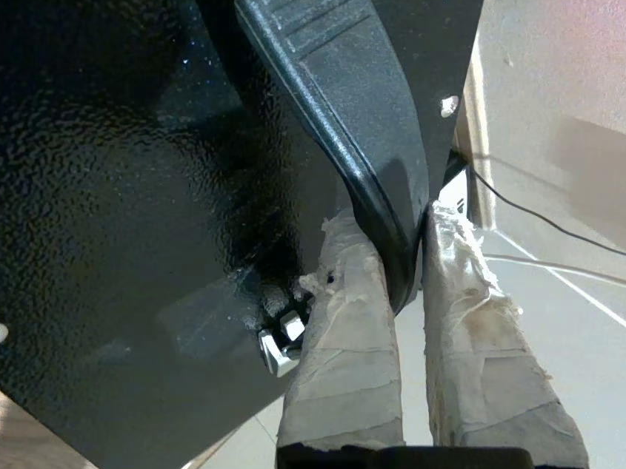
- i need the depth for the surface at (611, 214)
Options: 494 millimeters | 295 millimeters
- 494 millimeters
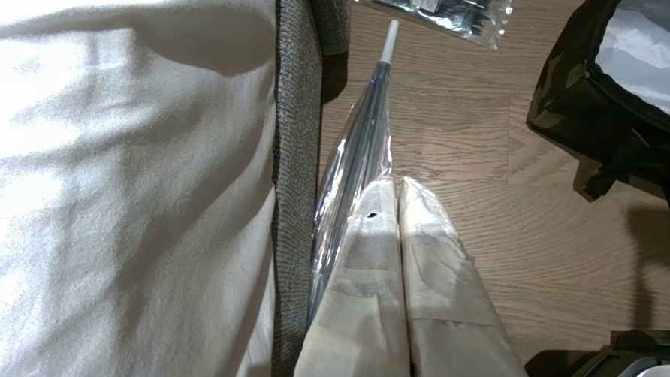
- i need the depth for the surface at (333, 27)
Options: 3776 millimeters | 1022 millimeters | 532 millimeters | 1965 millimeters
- 532 millimeters
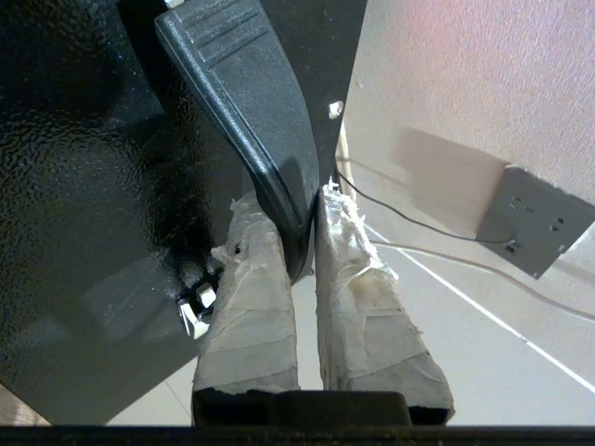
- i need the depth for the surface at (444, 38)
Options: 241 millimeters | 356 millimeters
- 356 millimeters
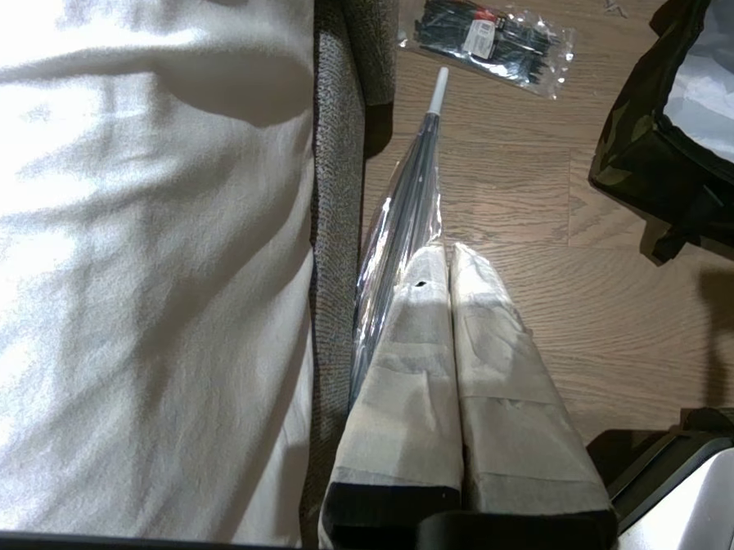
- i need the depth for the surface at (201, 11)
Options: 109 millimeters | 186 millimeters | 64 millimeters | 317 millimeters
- 186 millimeters
